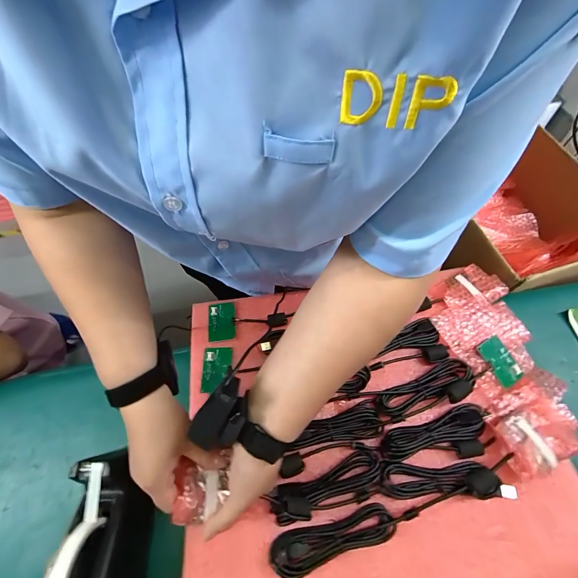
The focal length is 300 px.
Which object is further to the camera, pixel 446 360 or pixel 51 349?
pixel 51 349

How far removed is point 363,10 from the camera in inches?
4.67

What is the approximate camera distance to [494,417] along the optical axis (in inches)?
16.35

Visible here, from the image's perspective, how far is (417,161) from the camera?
160 mm

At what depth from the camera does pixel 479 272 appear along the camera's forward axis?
521 mm

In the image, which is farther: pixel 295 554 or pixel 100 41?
pixel 295 554

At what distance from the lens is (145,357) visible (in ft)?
1.069

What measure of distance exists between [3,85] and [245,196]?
0.427 ft

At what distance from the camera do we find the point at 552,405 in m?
0.416

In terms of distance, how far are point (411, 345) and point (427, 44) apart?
0.429m

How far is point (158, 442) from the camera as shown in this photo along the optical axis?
0.311 m

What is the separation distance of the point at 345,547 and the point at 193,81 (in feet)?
1.512

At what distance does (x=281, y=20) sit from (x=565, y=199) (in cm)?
79.9

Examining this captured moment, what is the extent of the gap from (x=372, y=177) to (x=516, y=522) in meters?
0.458

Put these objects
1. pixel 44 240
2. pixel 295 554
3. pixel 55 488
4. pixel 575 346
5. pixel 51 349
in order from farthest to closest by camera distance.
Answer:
pixel 51 349 > pixel 575 346 > pixel 55 488 > pixel 295 554 > pixel 44 240

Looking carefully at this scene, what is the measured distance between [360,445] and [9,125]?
0.460m

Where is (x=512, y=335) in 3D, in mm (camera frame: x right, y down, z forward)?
(342, 71, 465)

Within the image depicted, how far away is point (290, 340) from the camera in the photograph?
0.302m

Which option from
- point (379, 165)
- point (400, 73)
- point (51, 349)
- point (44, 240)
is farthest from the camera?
point (51, 349)

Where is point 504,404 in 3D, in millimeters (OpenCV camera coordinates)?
(301, 161, 424)

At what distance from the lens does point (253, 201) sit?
0.603 ft

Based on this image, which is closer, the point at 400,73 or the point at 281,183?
the point at 400,73

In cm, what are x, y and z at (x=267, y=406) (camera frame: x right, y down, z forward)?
(-2.1, 11.3, 29.4)
